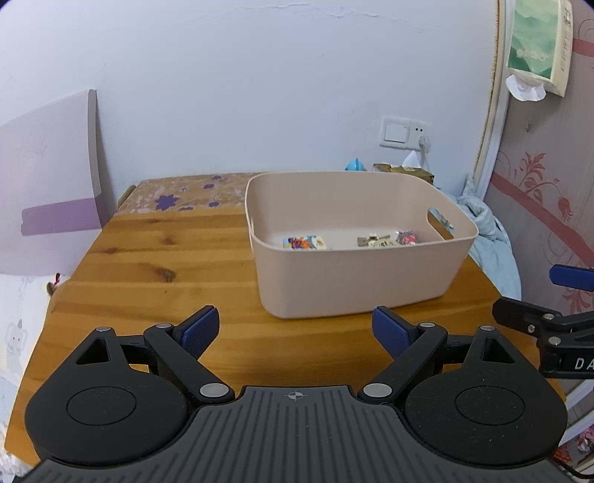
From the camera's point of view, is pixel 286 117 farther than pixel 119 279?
Yes

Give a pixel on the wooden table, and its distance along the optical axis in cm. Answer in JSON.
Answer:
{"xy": [156, 274], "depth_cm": 38.9}

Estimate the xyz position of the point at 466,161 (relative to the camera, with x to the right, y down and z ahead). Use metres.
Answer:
(0.578, -0.282, 0.788)

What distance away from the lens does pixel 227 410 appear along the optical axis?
0.053 meters

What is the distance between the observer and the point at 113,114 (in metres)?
0.569

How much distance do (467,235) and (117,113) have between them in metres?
0.830

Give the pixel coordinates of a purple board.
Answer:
(48, 185)

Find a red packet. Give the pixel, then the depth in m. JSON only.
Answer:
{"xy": [407, 237], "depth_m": 0.455}

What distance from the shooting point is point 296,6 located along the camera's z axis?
1.598ft

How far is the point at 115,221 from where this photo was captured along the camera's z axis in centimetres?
51.1

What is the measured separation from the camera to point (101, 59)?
0.466 meters

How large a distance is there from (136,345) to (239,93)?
2.201 feet

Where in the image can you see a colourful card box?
(304, 243)

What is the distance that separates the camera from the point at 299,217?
0.463 metres

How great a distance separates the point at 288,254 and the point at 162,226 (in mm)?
360

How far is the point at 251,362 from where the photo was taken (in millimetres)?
286

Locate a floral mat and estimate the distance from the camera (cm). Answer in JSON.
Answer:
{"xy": [185, 193], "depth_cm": 62.0}

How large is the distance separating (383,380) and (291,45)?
712 mm

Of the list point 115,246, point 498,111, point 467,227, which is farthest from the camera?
point 498,111

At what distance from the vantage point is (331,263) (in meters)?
0.266

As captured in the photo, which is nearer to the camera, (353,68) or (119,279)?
(119,279)

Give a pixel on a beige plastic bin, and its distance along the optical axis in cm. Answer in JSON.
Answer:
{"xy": [356, 281], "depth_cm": 29.0}

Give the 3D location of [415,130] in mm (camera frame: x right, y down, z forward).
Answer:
(348, -333, 710)
